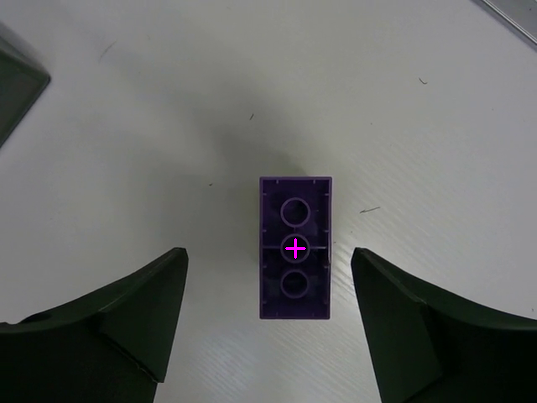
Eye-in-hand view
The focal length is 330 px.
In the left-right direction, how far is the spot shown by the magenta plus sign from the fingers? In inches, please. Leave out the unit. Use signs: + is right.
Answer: 0.5
